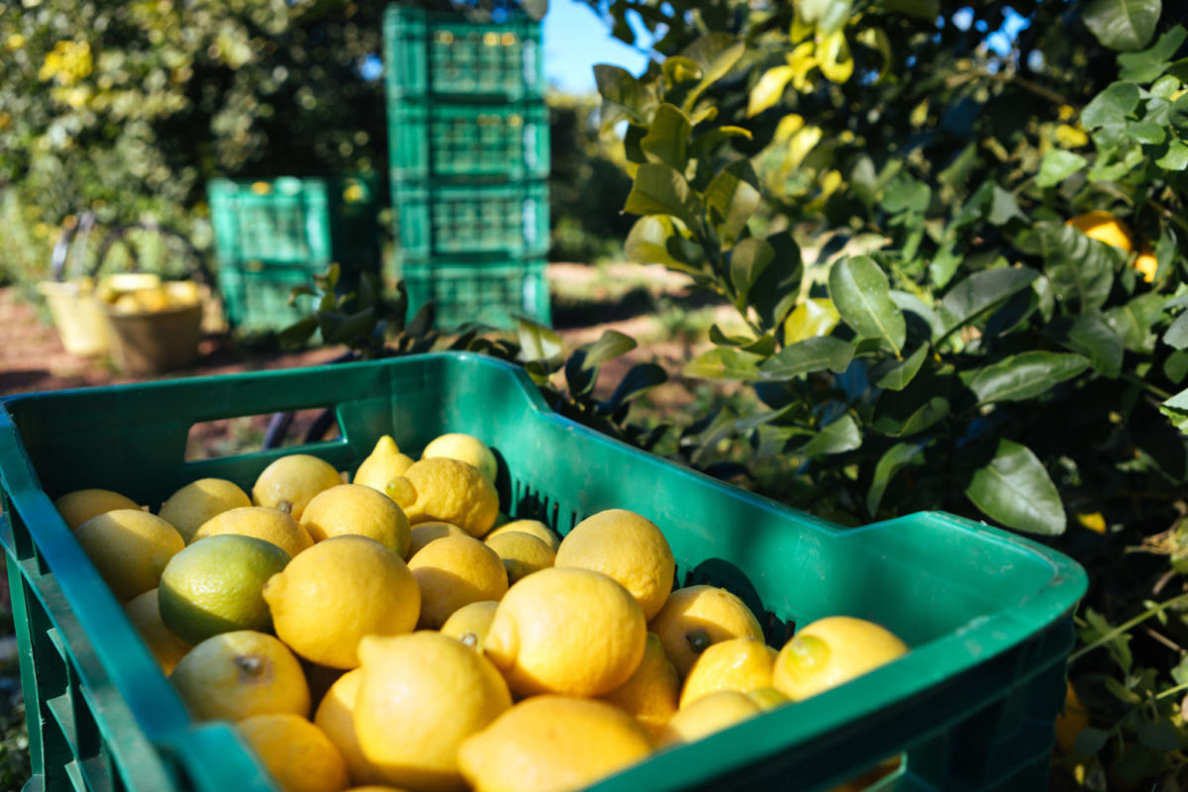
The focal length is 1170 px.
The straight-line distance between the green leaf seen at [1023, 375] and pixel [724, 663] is 259 millimeters.
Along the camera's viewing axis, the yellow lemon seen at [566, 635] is 617 millimeters out.
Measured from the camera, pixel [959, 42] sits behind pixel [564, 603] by 205 millimeters.
